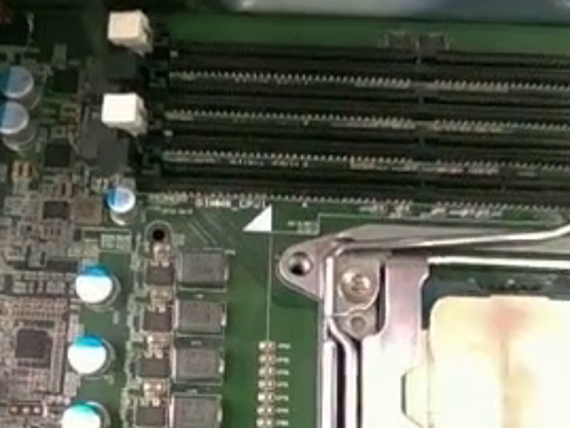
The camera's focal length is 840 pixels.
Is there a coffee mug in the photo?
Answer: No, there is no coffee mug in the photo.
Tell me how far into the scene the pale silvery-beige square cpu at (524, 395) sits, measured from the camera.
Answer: around 17.9 centimetres
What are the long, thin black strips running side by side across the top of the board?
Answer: They are memory slots.
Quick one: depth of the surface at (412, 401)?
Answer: around 17.9 centimetres
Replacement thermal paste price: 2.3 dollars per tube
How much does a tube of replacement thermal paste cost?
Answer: A tube of replacement thermal paste costs 2.3 dollars.
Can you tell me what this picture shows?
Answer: It is a close-up of a green computer motherboard with long black memory slots along the top, a metal-framed processor socket at the lower right, and small electronic parts on the left.
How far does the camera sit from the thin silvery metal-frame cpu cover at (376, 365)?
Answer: around 18.1 centimetres
